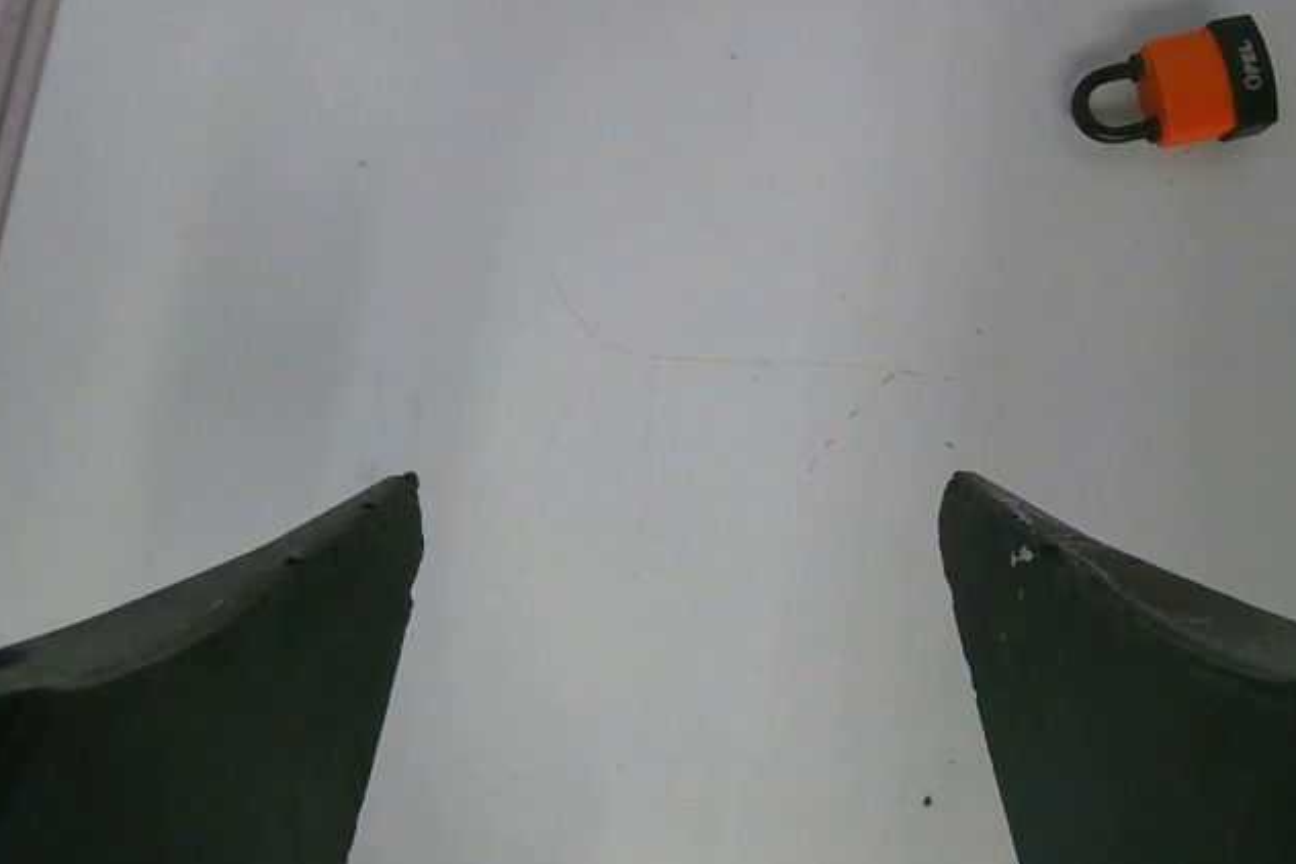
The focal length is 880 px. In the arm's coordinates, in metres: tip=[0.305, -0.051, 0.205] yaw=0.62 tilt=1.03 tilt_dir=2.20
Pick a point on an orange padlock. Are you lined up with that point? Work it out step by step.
Orange padlock: pixel (1190, 84)
Spot straight below the gripper: (692, 516)
Gap right in the picture ≈ 0.193 m
Gap up in the picture ≈ 0.164 m
Picture right, in the arm's axes = (cos(yaw), sin(yaw)) = (cos(0.62), sin(0.62)) = (0.814, 0.581)
Picture up, in the arm's axes = (-sin(yaw), cos(yaw)) = (-0.581, 0.814)
Move = gap right × picture right + gap up × picture up = 0.193 × (0.814, 0.581) + 0.164 × (-0.581, 0.814) = (0.062, 0.246) m
Target = tip + move = (0.305, -0.051) + (0.062, 0.246) = (0.367, 0.195) m
Distance to move = √(0.062² + 0.246²) = 0.254 m
Lined up (within 0.02 m)? 0.254 ≥ 0.02, so no
